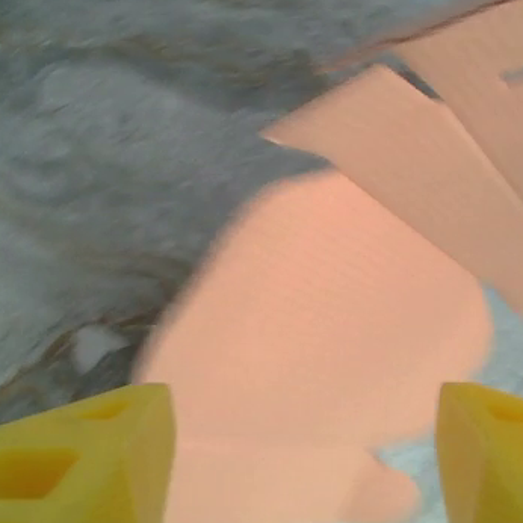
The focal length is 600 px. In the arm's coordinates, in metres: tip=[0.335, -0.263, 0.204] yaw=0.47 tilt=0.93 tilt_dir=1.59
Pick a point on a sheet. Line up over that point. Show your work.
Sheet: pixel (334, 343)
Where the gripper would land: (81, 414)
Error right in the picture: about 0.078 m
Error up in the picture: about 0.026 m
Picture right, in the arm's axes = (cos(yaw), sin(yaw)) = (cos(0.47), sin(0.47)) = (0.892, 0.453)
Picture up, in the arm's axes = (-sin(yaw), cos(yaw)) = (-0.453, 0.892)
Move = error right * picture right + error up * picture up = 0.078 * (0.892, 0.453) + 0.026 * (-0.453, 0.892) = (0.058, 0.059) m
New position = tip + move = (0.335, -0.263) + (0.058, 0.059) = (0.393, -0.204) m
Length of the move = sqrt(0.058^2 + 0.059^2) = 0.083 m
Lined up before the move (within 0.02 m)? 0.083 >= 0.02, so no
